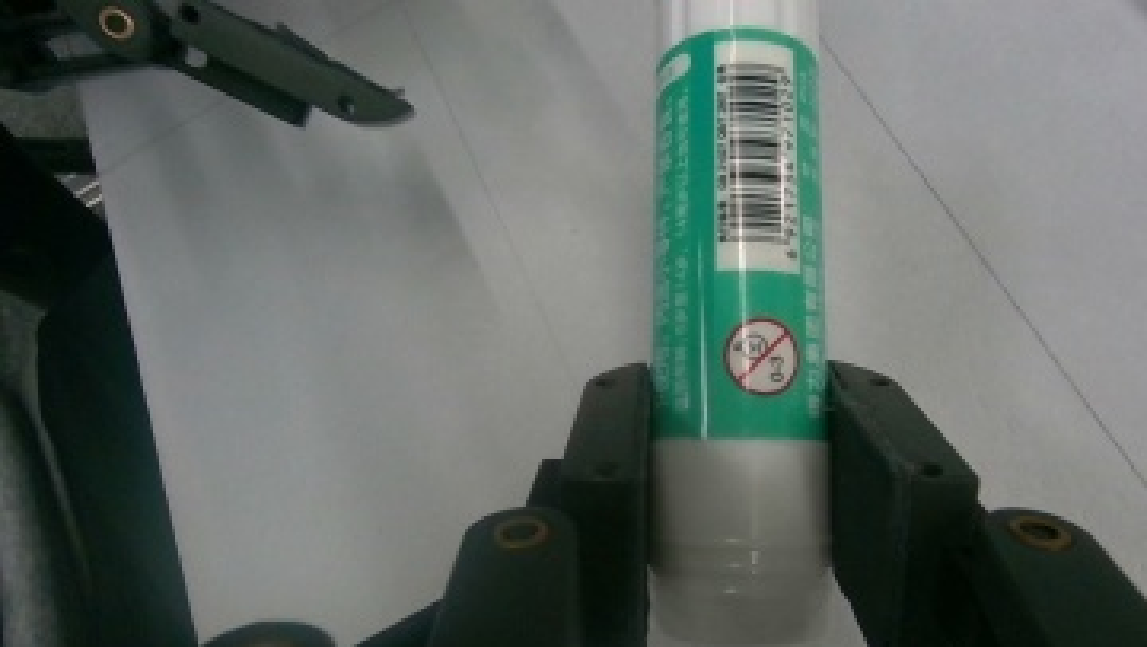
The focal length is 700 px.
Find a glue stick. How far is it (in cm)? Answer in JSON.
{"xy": [737, 345], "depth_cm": 7.5}
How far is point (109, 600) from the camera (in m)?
0.245
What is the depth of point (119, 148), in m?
0.201
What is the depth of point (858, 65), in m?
0.163
